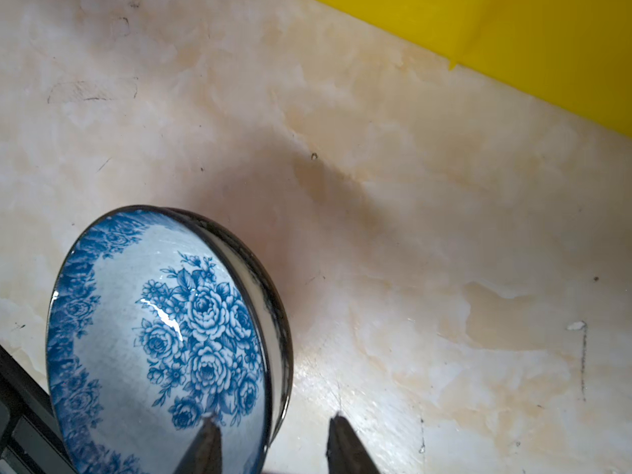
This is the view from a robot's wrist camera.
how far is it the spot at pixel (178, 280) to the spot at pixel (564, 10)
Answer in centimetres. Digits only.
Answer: 17.7
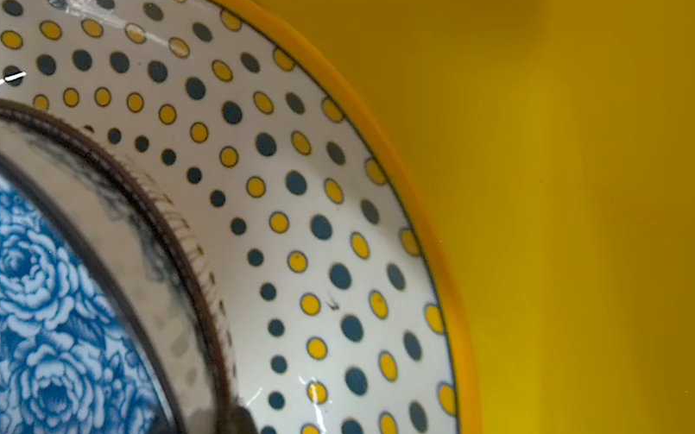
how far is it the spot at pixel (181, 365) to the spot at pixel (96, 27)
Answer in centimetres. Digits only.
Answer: 9.8
